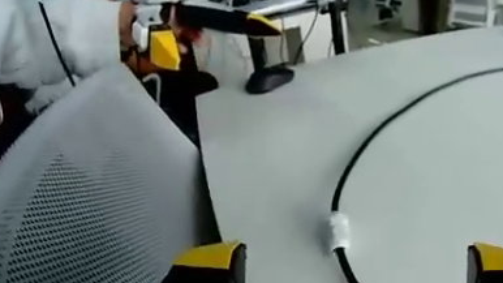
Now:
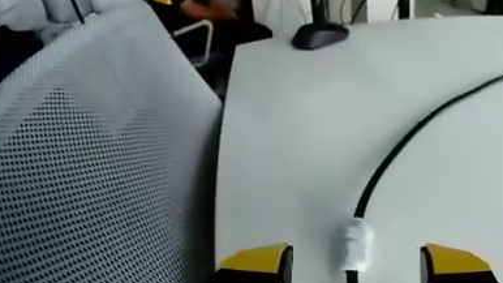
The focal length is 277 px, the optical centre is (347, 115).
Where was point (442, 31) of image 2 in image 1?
[378, 60]
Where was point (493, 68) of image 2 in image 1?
[422, 85]
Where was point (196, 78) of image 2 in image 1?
[173, 128]
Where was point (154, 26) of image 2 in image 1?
[134, 84]
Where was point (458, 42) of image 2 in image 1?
[390, 68]
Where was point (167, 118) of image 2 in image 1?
[160, 164]
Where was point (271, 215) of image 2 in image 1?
[267, 225]
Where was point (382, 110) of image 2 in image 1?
[334, 134]
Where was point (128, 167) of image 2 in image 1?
[142, 206]
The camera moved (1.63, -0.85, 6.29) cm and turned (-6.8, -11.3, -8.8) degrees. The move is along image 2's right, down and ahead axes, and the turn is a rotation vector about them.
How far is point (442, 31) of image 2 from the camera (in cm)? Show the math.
Match in image 1: (378, 60)
Lens distortion: too large to triangulate
Depth by eye: about 49.8 cm
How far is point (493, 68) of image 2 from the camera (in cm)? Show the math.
Match in image 1: (422, 85)
Lens distortion: too large to triangulate
Depth by eye: about 35.7 cm
